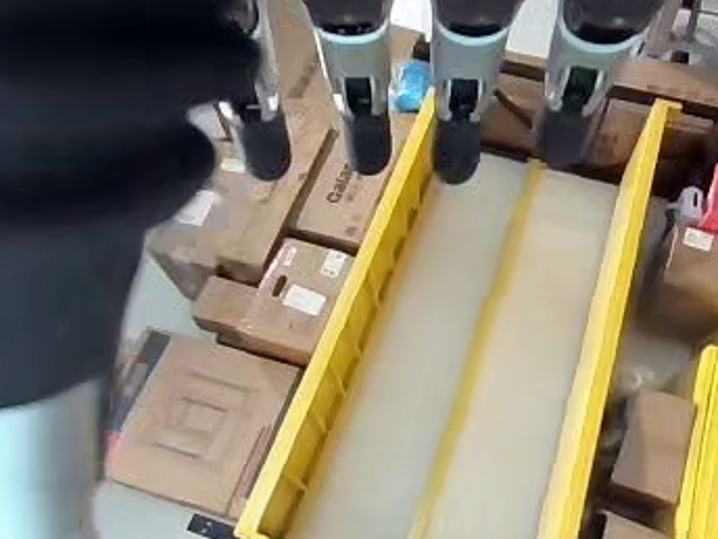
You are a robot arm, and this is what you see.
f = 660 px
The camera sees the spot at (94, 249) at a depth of 0.065 m.
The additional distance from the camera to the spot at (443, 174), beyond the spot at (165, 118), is 0.133 m.
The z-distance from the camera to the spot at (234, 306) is 1.672 m.
